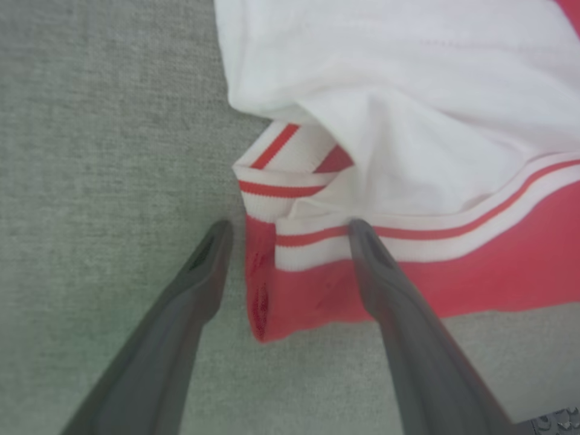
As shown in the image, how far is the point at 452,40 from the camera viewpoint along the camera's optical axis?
10.4 cm

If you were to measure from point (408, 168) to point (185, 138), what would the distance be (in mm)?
76

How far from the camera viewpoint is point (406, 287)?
0.244 feet

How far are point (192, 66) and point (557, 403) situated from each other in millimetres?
267

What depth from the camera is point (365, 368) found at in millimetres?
127

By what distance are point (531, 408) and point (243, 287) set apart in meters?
0.19

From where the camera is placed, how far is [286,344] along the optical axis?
4.54 inches

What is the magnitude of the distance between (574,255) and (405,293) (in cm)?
13.5

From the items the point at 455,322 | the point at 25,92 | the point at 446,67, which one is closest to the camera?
the point at 25,92

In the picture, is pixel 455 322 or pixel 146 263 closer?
pixel 146 263

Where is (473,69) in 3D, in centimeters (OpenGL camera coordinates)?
(7.0, 5.7, -10.6)

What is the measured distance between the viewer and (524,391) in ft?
0.52

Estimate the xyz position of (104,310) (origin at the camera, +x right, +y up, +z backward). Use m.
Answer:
(-0.060, -0.030, -0.097)

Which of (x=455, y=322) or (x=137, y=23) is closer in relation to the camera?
(x=137, y=23)

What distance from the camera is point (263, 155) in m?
0.10

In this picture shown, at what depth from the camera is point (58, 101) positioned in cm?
8.5

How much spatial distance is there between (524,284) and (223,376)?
14.3cm

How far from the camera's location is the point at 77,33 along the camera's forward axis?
0.08m

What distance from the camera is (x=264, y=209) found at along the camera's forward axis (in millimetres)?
100

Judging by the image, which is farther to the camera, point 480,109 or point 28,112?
point 480,109

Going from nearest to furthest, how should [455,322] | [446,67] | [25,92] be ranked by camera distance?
[25,92]
[446,67]
[455,322]

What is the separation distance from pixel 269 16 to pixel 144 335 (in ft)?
0.31

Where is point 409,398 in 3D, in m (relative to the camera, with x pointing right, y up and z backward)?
(0.025, -0.038, -0.061)
